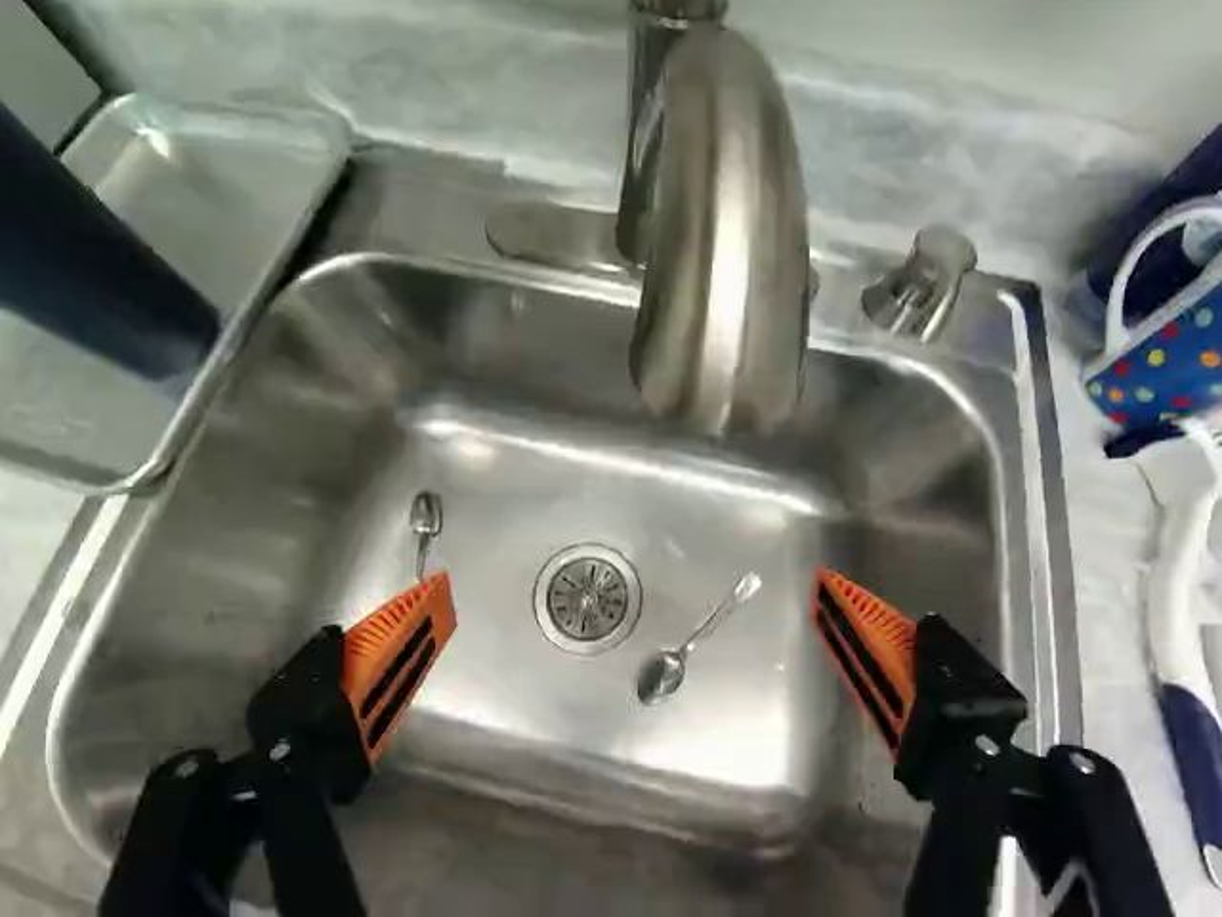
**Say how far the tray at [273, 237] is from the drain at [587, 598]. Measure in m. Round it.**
Looks like 0.42 m.

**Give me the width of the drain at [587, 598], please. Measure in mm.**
roughly 112 mm

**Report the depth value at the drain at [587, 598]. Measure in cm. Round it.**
The drain at [587, 598] sits about 48 cm away.

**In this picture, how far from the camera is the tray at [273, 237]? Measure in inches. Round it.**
The depth is 14 in.

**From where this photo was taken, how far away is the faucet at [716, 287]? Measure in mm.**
Its depth is about 114 mm.

